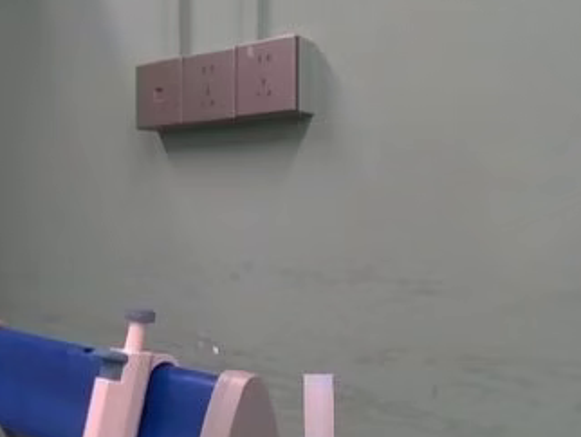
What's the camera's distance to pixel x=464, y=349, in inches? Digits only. 28.6
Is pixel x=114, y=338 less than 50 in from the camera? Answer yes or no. Yes
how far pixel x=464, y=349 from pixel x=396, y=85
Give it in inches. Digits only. 11.3
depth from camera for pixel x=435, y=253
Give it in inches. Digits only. 29.4
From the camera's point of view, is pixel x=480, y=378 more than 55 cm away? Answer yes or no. Yes
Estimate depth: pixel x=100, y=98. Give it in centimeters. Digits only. 105.3
